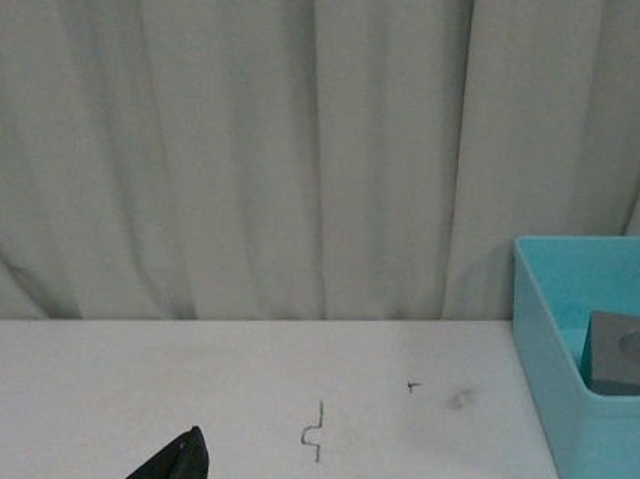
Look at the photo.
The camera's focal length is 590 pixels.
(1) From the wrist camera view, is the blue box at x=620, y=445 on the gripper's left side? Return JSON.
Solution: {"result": false}
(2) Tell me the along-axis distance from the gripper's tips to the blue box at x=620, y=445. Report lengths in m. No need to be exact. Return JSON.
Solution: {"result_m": 0.21}
